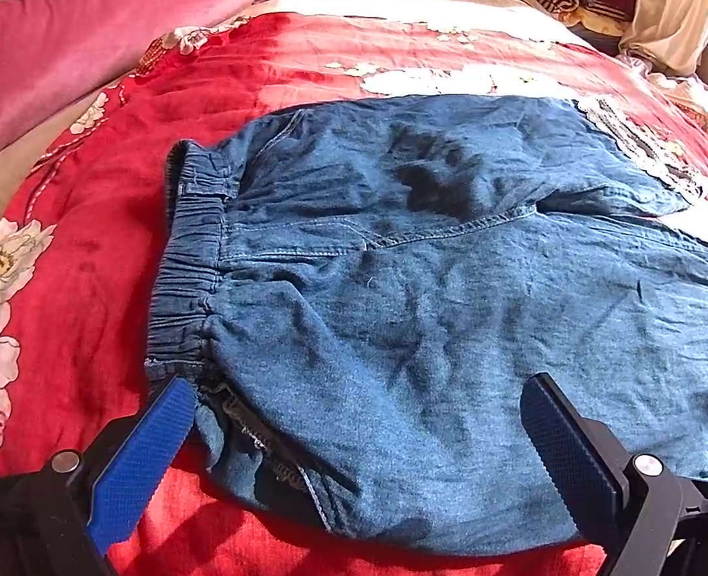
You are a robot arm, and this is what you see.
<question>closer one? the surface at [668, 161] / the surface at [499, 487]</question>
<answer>The surface at [499, 487]</answer>
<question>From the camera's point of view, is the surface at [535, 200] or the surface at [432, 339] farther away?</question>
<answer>The surface at [535, 200]</answer>
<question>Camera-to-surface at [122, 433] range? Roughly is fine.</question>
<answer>8 cm</answer>
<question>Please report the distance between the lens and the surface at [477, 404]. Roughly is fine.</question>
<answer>19 cm</answer>
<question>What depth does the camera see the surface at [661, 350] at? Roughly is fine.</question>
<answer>20 cm</answer>
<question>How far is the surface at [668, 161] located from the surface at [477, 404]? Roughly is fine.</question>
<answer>40 cm</answer>
